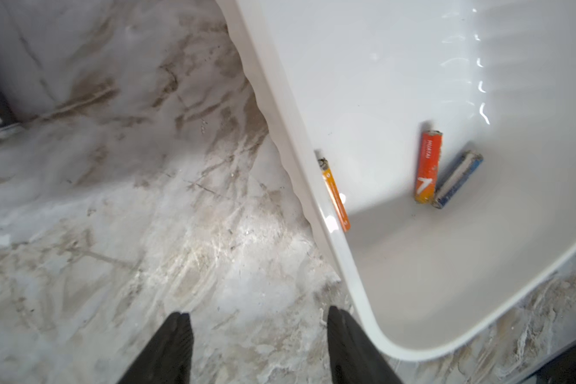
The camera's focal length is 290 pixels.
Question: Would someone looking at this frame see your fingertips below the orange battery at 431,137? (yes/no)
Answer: Yes.

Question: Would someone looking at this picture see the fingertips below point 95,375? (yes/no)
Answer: No.

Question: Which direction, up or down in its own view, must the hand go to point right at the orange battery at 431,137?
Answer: Up.

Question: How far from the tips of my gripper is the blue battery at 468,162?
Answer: Approximately 0.17m.

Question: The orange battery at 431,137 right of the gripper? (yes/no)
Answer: Yes.

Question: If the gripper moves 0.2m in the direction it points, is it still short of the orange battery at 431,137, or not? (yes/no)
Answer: No.

